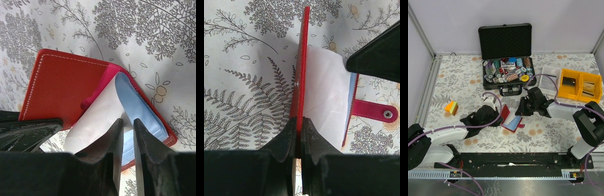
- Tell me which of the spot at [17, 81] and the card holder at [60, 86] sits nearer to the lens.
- The card holder at [60, 86].
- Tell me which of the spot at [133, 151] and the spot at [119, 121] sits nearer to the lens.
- The spot at [119, 121].
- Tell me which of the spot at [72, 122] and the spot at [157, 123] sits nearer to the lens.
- The spot at [157, 123].
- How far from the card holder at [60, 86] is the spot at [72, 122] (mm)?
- 63 mm.
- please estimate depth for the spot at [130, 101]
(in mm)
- 153 mm.
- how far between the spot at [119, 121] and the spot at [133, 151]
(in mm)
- 59 mm.
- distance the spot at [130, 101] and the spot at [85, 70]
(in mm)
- 48 mm.
